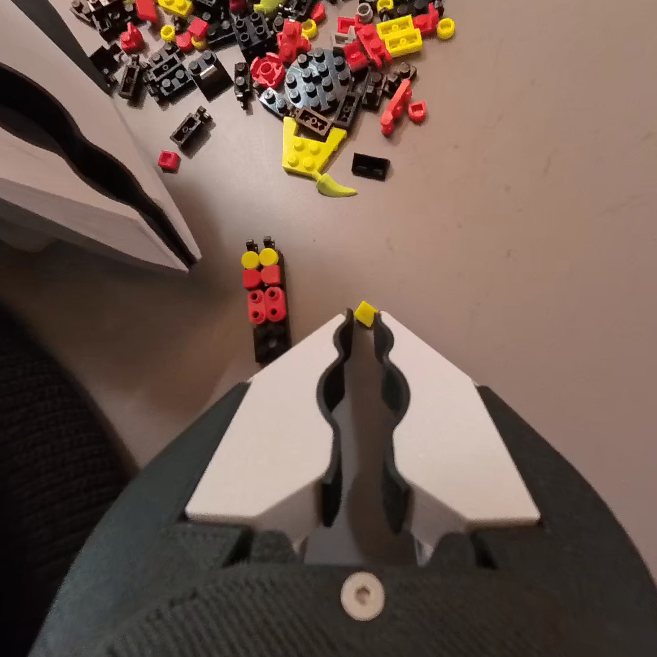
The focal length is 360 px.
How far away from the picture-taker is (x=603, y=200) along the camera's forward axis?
0.141 m

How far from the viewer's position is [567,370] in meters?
0.133

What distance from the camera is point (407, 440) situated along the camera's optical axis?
0.076m

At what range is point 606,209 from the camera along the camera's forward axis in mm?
140

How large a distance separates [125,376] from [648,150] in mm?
250

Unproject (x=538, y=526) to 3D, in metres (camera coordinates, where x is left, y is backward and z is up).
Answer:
(-0.037, -0.057, -0.035)

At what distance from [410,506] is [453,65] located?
7.41 inches

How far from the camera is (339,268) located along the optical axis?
16.4 cm

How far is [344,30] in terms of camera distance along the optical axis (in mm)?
179

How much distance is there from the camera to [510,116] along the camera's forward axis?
15.7cm

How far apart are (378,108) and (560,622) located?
0.190m

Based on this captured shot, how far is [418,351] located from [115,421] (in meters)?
0.148

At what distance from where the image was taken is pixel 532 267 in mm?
144

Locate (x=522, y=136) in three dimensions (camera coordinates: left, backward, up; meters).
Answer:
(-0.087, -0.154, 0.083)

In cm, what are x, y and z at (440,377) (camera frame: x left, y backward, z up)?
(-3.1, -9.3, -1.4)

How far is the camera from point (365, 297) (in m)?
0.158

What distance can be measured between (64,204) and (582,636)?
16.4 centimetres

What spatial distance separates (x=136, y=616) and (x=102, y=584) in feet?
0.033
